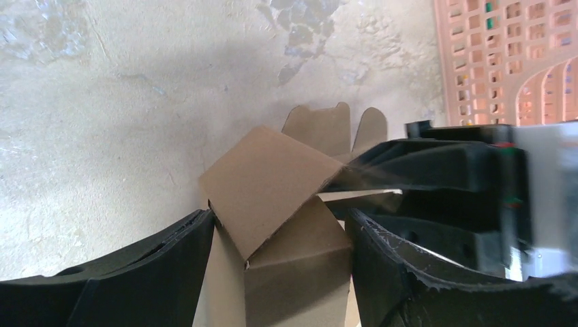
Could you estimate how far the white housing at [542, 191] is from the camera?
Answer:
128 millimeters.
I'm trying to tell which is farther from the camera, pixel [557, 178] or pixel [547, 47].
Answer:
Pixel [547, 47].
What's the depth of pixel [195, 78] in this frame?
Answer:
232 millimeters.
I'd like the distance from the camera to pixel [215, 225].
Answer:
151 millimeters.
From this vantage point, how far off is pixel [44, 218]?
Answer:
190 millimeters.
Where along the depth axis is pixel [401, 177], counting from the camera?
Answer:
168 millimeters.
